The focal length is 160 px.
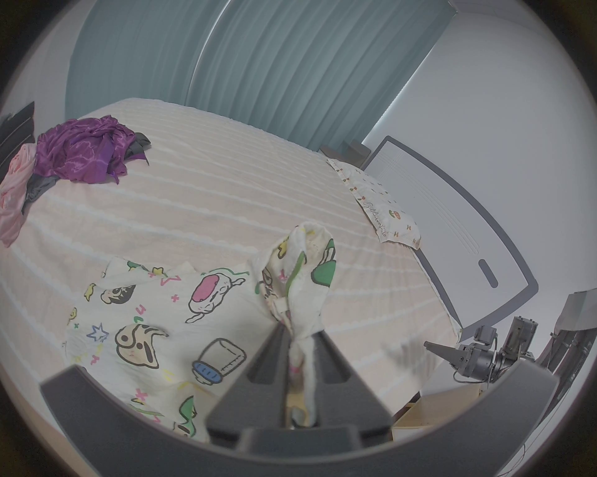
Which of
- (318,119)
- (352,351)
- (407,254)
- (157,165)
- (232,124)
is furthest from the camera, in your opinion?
(318,119)

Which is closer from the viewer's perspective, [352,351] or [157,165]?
[352,351]

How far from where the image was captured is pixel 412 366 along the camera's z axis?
288mm

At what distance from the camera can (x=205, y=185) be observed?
363 mm

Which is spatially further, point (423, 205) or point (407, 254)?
point (423, 205)

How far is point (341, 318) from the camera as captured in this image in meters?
0.301

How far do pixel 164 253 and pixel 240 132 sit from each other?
2.689 feet

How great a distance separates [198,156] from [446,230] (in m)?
1.179

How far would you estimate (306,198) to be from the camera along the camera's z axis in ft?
1.833

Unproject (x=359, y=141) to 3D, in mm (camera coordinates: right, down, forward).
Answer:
(652, -1018, 1466)

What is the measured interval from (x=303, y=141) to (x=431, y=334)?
5.384 feet

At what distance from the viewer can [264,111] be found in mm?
1110

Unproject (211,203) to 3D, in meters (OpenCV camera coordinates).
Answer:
(-0.195, -0.079, 0.334)

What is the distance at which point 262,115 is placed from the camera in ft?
3.726

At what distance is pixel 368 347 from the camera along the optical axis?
0.917ft

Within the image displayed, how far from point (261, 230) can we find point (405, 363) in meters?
0.483

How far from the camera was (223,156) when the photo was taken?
497 mm

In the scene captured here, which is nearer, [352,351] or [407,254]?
[352,351]

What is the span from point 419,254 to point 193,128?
1.334 m

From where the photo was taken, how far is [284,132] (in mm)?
1281

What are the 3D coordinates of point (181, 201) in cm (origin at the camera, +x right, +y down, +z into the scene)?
(-25.0, -7.9, 29.6)

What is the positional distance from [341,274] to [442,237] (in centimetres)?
76.2

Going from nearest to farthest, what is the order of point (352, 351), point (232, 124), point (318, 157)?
point (352, 351)
point (232, 124)
point (318, 157)
